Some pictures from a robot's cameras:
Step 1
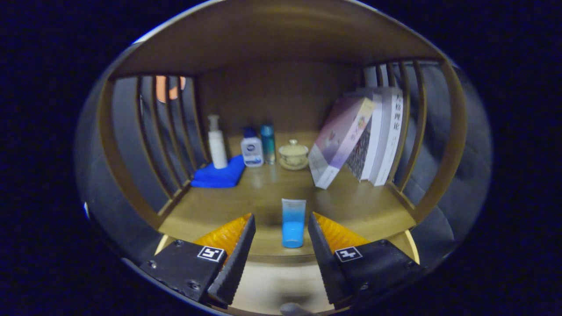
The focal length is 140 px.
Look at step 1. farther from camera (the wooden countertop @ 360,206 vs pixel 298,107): Pixel 298,107
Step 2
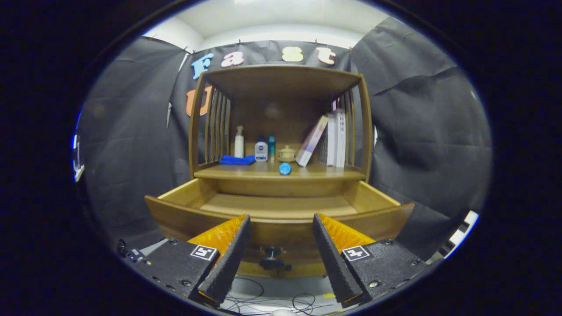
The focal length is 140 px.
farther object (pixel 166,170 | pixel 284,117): Pixel 166,170
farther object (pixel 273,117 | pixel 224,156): Pixel 273,117
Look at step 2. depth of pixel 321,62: 36.4 in
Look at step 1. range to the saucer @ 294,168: 15.4 in
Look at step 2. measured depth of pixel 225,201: 16.6 in
